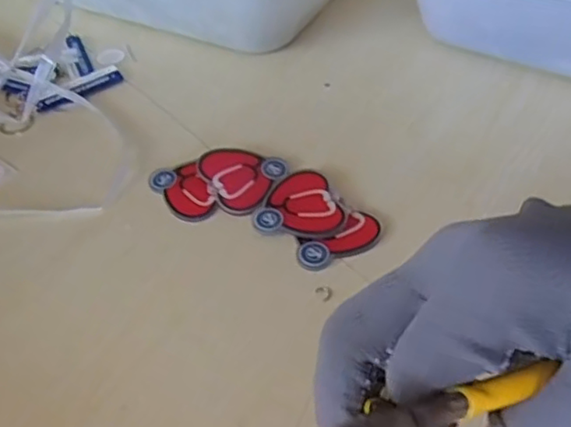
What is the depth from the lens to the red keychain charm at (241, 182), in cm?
38.5
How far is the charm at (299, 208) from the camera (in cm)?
36.5
